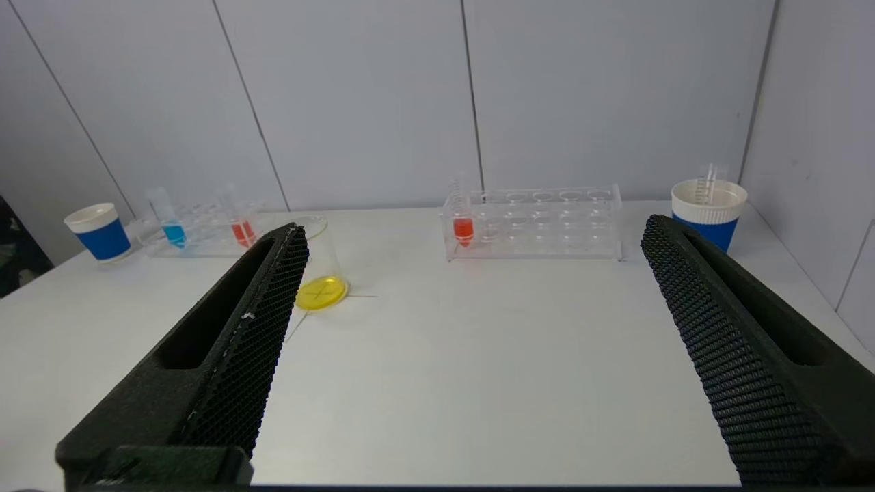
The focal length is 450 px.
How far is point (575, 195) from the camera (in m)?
0.739
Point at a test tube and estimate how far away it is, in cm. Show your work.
Location: (159, 200)
Edge pixels: (154, 188), (180, 248)
Span in pixels = √((180 − 154)² + (248 − 188)²) = 65 px
Actual span ≈ 10.9 cm
Depth = focal length × actual span / span in pixels = 450 × 10.9 / 65 = 75.5 cm
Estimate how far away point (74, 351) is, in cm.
59.2
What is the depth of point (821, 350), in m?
0.079
